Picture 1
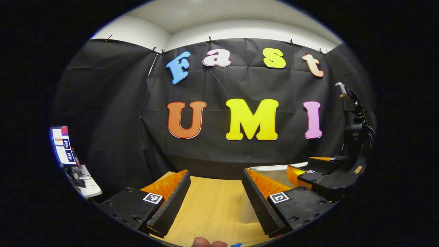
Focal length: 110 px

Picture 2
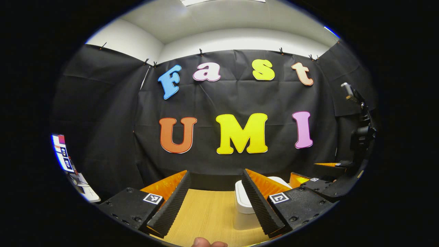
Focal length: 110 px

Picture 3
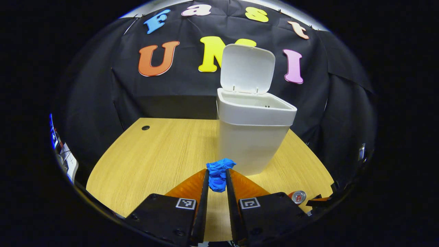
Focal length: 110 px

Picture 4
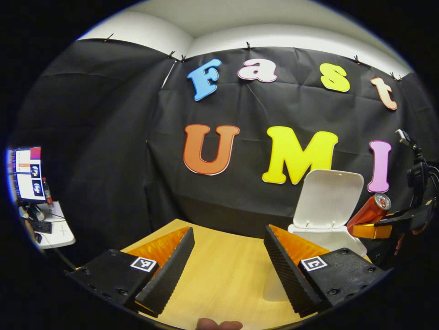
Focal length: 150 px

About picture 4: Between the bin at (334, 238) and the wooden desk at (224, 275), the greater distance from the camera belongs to the wooden desk.
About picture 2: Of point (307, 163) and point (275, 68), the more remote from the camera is point (275, 68).
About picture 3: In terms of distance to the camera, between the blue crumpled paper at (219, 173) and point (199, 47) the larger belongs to point (199, 47).
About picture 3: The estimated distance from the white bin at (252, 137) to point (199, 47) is 0.667m.
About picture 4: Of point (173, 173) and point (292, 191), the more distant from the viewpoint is point (173, 173).
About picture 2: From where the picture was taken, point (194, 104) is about 0.805m away.
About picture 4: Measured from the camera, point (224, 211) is 0.720m away.
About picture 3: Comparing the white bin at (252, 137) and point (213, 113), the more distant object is point (213, 113).
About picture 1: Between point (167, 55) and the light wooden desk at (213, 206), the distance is 1.529m.
